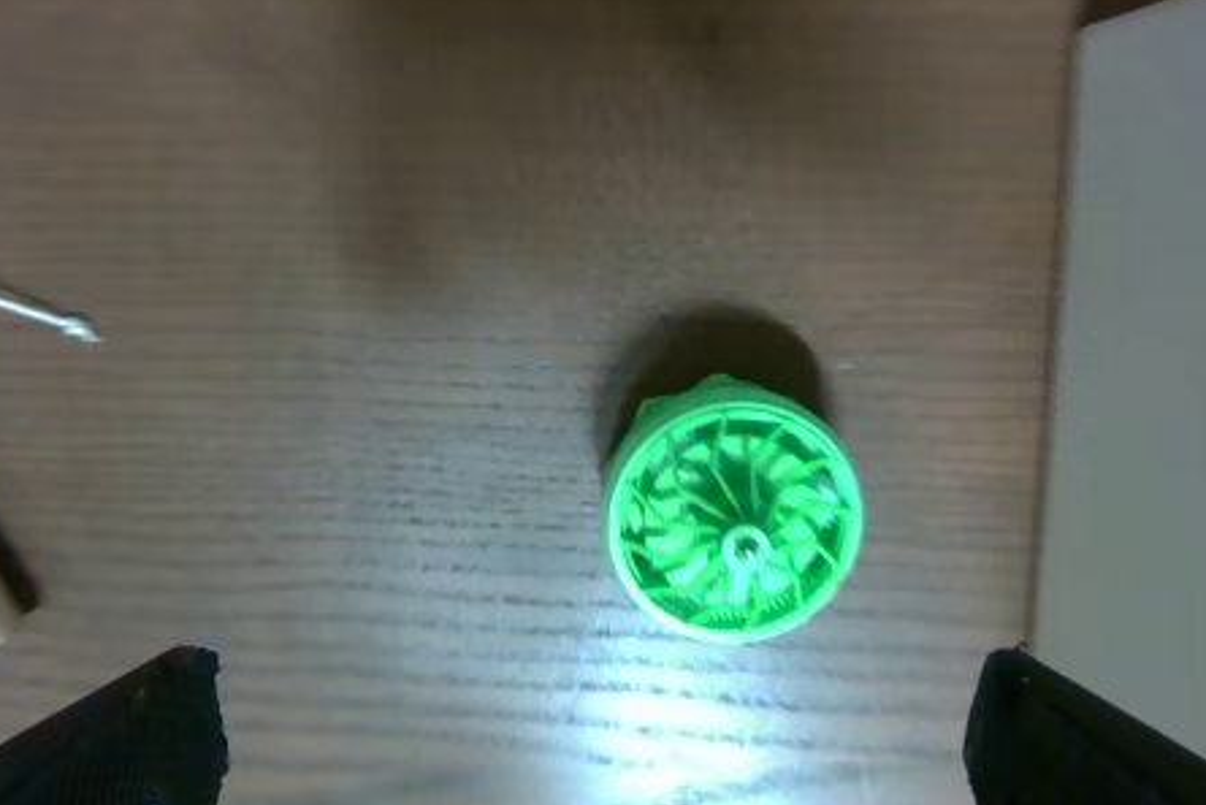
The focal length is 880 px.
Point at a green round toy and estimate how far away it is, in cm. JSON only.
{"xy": [735, 502], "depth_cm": 16.9}
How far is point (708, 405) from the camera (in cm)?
16.6
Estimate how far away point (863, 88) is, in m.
0.178
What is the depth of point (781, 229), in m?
0.183
